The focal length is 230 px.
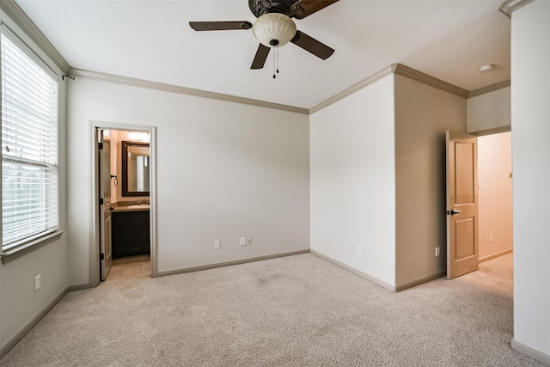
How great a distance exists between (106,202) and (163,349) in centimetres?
231

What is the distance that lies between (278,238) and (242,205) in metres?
0.87

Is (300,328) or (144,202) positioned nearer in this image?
(300,328)

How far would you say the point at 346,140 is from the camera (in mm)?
3477

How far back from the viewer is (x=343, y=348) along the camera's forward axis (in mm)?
1809

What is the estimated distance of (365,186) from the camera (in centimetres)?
315

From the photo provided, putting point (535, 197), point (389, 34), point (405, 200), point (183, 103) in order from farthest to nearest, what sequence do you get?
point (183, 103), point (405, 200), point (389, 34), point (535, 197)

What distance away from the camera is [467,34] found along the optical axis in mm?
2148

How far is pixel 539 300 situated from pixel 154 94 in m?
4.37

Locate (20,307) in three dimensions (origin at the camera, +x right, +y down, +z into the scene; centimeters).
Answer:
(-211, 103, 194)

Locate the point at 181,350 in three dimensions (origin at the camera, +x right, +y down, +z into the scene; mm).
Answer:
(-718, 1283, 1796)

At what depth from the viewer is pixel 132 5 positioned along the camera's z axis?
183 centimetres

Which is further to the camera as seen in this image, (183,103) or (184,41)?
(183,103)

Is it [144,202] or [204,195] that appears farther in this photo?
[144,202]

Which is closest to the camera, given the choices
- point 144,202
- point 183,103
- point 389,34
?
point 389,34

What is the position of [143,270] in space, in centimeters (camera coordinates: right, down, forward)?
(-192, 127, 343)

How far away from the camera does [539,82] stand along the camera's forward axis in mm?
1671

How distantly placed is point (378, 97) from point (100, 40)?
10.1 feet

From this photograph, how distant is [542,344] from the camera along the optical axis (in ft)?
5.50

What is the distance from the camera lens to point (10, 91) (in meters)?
1.89

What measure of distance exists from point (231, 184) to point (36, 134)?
86.5 inches

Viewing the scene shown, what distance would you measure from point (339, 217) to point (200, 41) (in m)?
2.89

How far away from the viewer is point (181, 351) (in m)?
1.79
